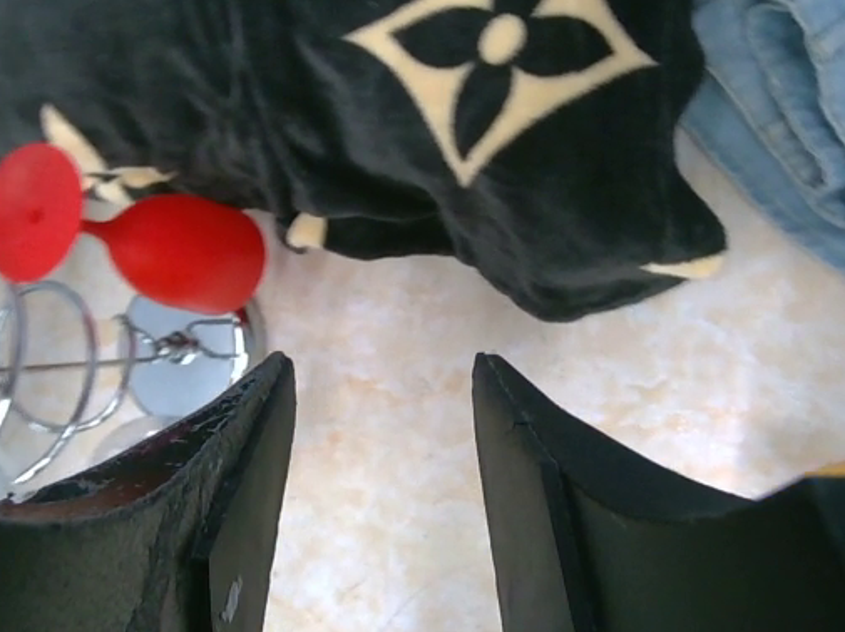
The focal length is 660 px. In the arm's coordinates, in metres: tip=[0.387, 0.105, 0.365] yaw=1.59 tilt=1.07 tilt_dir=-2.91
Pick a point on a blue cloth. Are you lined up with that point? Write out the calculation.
Blue cloth: pixel (814, 107)
Spot straight below the gripper: (564, 374)
Gap right in the picture: about 0.160 m
Gap up in the picture: about 0.160 m
Picture right, in the arm's axes = (cos(yaw), sin(yaw)) = (cos(1.59), sin(1.59)) = (-0.019, 1.000)
Picture up, in the arm's axes = (-sin(yaw), cos(yaw)) = (-1.000, -0.019)
Move = gap right * picture right + gap up * picture up = 0.160 * (-0.019, 1.000) + 0.160 * (-1.000, -0.019) = (-0.163, 0.157) m
Goal = tip + move = (0.387, 0.105) + (-0.163, 0.157) = (0.224, 0.262) m
Length of the move = sqrt((-0.163)^2 + 0.157^2) = 0.226 m
Lined up (within 0.02 m)? 0.226 >= 0.02, so no
